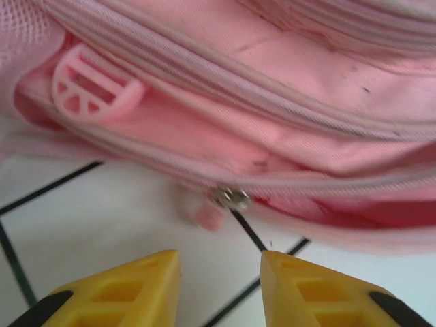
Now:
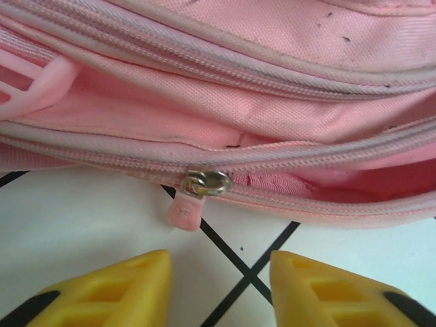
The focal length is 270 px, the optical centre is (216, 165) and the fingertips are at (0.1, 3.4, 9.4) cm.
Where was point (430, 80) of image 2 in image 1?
[434, 133]
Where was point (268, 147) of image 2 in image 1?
[285, 176]
